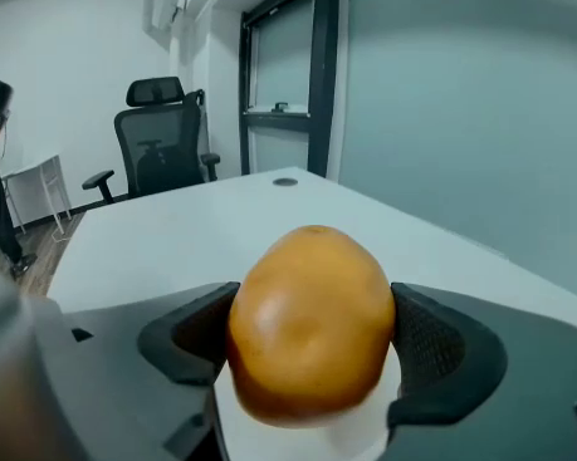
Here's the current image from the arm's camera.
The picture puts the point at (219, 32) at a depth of 963 mm.
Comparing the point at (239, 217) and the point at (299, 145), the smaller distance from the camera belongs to the point at (239, 217).
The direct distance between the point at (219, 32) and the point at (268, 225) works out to 1708 mm.
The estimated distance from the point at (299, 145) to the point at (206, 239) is 997 mm.
